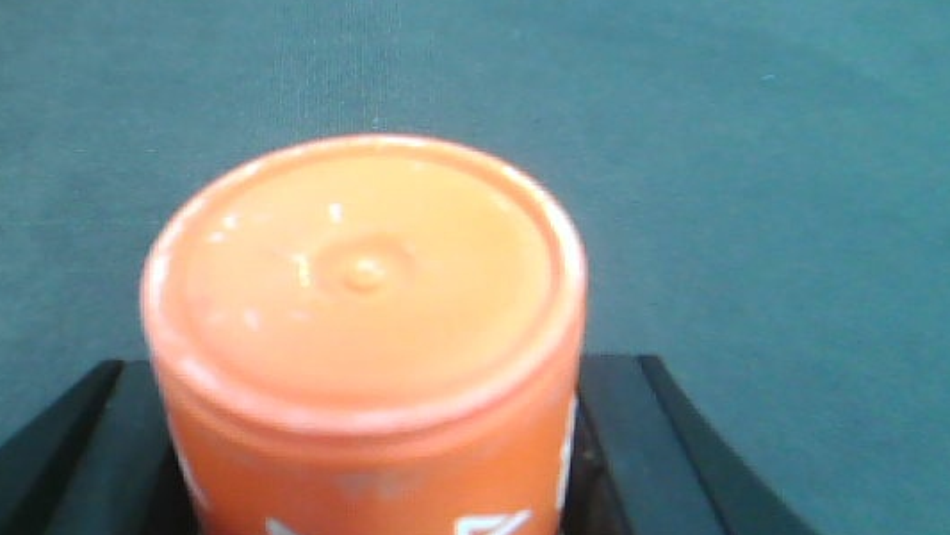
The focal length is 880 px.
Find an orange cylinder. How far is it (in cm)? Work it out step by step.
Position in the image: (364, 302)
Edge pixels: (159, 383), (574, 383)
Size in the image = 574 - 159 = 415 px
True size: about 4.0 cm
Distance = focal length * true size / size in the image = 880 * 4.0 / 415 = 8.5 cm
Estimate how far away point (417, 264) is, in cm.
9.0
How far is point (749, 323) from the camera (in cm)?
41.9
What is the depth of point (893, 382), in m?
0.40
